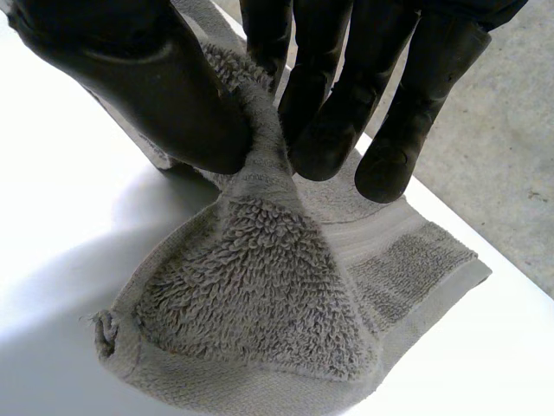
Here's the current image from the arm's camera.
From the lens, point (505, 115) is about 55.6 cm away.
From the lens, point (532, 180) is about 55.4 cm away.
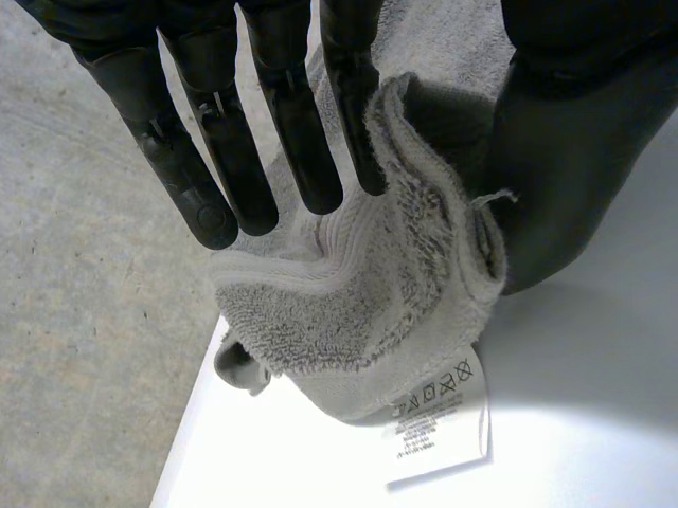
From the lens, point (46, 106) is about 57.1 cm away.
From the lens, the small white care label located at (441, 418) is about 19.9 cm away.
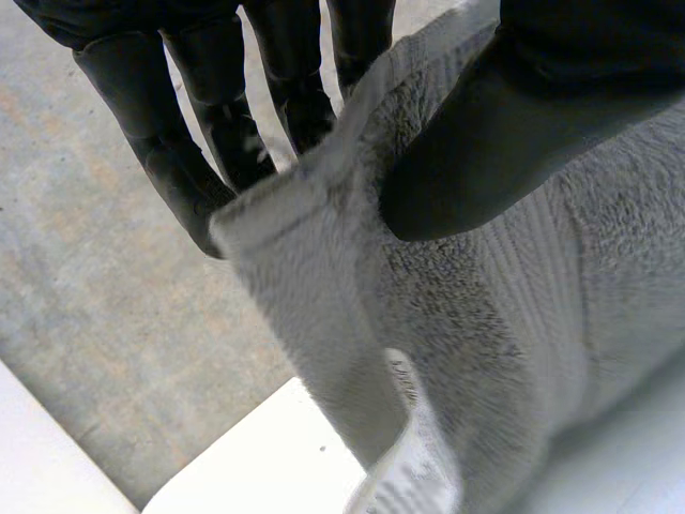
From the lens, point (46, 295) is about 60.4 cm away.
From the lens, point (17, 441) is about 50.9 cm away.
